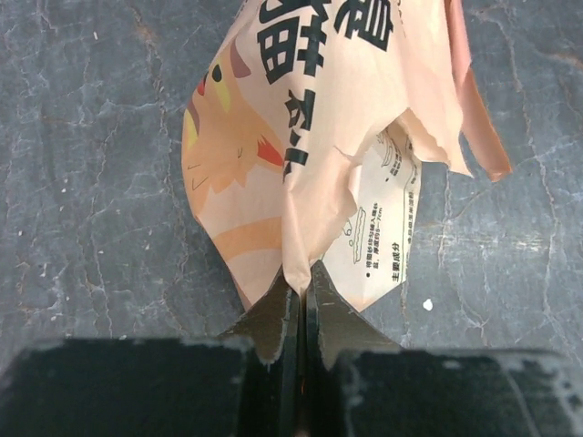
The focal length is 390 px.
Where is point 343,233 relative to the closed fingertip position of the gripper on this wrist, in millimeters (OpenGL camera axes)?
(17, 13, -15)

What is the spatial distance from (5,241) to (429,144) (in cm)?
29.5

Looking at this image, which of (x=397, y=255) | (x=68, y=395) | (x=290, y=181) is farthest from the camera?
(x=397, y=255)

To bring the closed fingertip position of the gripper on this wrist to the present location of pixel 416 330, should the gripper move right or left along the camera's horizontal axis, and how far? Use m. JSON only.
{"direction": "right", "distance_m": 0.076}

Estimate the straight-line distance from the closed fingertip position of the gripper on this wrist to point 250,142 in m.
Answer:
0.056

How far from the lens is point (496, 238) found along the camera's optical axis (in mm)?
259

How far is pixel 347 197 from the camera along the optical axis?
118mm

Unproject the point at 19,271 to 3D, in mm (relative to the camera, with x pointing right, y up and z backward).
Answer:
(-190, -37, -282)

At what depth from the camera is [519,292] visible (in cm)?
25.0

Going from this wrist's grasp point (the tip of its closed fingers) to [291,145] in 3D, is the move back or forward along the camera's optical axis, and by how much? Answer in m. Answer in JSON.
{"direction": "back", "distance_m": 0.043}

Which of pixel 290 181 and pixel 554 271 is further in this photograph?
pixel 554 271

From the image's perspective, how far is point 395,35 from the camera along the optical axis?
12.7 cm

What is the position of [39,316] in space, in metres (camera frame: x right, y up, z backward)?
(-0.172, -0.067, -0.275)

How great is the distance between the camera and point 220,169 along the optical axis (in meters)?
0.176

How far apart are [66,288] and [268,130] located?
214 mm

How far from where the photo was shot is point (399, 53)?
0.128 m

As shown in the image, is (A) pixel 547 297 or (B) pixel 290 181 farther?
(A) pixel 547 297

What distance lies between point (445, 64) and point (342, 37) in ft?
0.283

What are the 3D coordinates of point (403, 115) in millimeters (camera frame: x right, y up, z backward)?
(41, 38, -143)

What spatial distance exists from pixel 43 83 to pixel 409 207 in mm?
294

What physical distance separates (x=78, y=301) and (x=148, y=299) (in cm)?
4.9

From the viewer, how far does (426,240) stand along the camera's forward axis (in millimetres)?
262

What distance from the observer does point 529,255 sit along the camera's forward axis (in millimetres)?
255

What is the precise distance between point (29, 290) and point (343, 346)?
282mm

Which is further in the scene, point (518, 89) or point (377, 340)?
point (518, 89)

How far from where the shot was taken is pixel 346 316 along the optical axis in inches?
3.60

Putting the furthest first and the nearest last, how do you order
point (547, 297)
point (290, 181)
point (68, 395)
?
point (547, 297)
point (290, 181)
point (68, 395)
